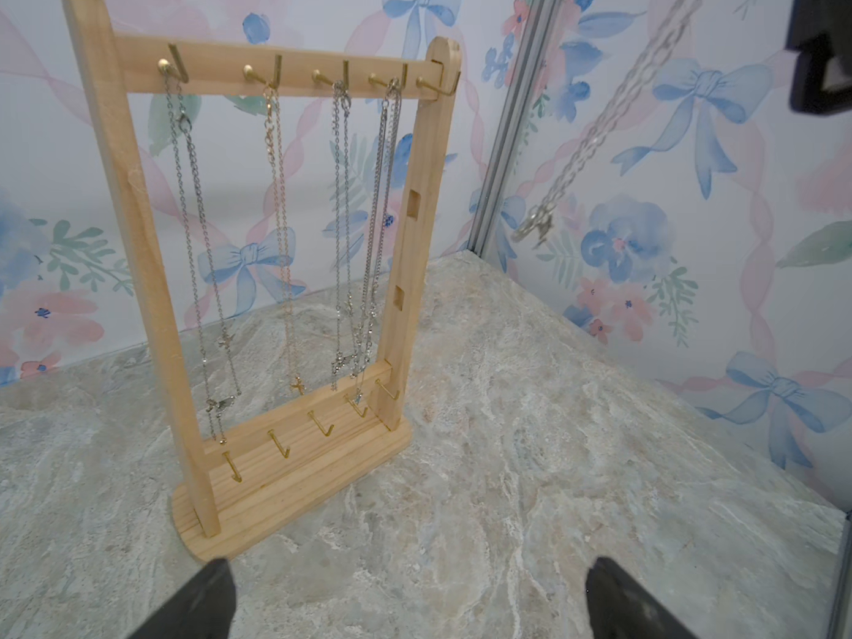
(1) Camera distance of the stand at [134, 220], in inches? Round it. Answer in a sentence.
Solution: The camera sees the stand at [134, 220] at a depth of 8 in.
(2) Where does the stand at [134, 220] lie vertically with respect to the gripper's line of approach, according to the wrist camera, in inches? Round it. Answer in a sentence.
Solution: Relative to where the jaws point in the wrist view, the stand at [134, 220] is 2 in up.
(3) is the stand at [134, 220] on the gripper's right side
Solution: No
